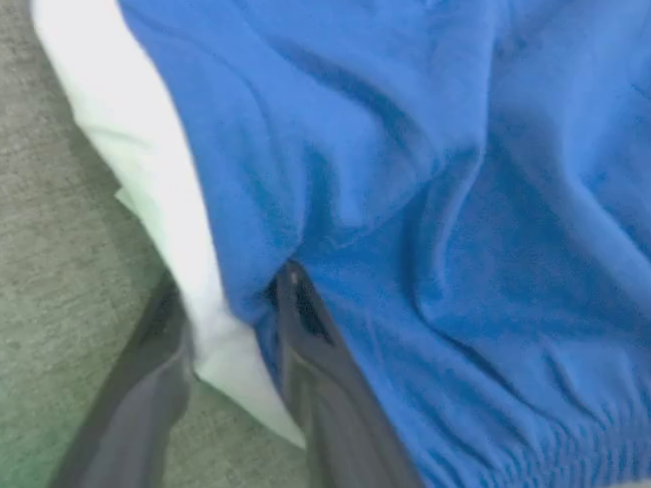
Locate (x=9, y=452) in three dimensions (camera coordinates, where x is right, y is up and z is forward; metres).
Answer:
(-0.052, -0.035, 0.071)

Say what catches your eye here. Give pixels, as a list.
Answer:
- garment (478, 149)

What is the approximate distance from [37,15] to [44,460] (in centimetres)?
7.9

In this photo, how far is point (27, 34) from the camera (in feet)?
0.255

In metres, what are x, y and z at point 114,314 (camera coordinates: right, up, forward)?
(-0.038, -0.013, 0.082)

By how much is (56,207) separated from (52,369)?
0.094 ft

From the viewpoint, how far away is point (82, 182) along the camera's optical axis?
81 mm

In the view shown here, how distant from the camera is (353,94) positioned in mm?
121

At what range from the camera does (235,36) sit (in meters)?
0.106

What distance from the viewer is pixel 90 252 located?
8.0 cm

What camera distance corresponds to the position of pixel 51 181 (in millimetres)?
78

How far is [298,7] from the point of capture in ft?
0.377

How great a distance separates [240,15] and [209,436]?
9.1 centimetres

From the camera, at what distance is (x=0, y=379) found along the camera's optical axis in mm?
71
